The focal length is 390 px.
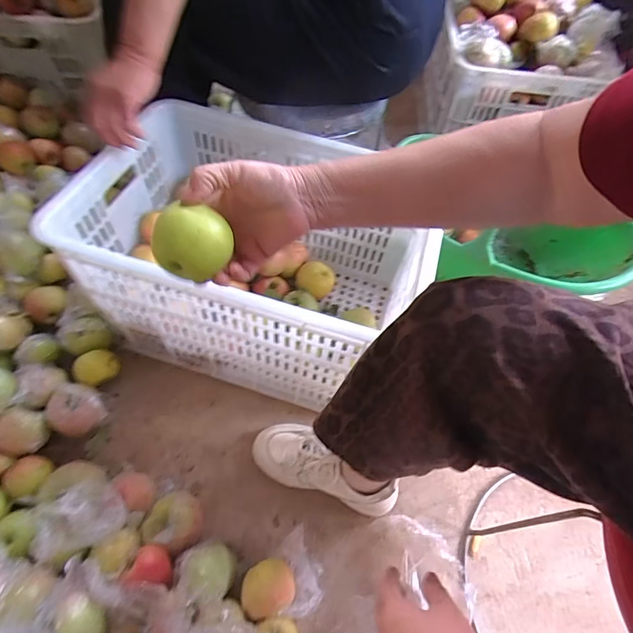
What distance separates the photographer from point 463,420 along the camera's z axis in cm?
34.2

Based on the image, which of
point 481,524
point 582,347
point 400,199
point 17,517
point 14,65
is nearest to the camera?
point 582,347

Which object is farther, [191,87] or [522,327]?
[191,87]

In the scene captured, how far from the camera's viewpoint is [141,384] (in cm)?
70.9

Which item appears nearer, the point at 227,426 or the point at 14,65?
the point at 227,426

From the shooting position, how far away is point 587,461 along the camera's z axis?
0.982 ft

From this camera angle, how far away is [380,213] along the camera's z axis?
1.124 feet

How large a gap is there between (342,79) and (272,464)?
2.028 ft

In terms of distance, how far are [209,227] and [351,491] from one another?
17.40 inches

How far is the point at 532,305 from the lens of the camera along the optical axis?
0.301 meters

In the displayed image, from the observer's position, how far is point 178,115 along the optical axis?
66.2 centimetres

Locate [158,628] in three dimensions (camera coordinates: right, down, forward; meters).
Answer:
(-0.197, 0.388, 0.487)

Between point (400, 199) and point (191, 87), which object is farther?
point (191, 87)

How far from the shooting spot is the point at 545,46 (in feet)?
2.833

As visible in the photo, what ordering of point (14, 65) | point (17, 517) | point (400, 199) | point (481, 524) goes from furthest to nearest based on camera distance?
1. point (14, 65)
2. point (481, 524)
3. point (17, 517)
4. point (400, 199)

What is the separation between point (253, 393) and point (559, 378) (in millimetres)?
527

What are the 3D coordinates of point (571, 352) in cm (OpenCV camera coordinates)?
(18.9, 2.7, 29.0)

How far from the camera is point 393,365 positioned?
37.7cm

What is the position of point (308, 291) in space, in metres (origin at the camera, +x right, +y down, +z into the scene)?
(-0.016, -0.051, 0.782)

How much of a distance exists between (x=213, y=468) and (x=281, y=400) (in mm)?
160

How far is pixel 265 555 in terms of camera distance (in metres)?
0.587

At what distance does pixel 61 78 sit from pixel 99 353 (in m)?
0.676

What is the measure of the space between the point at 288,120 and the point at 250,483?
2.002 ft
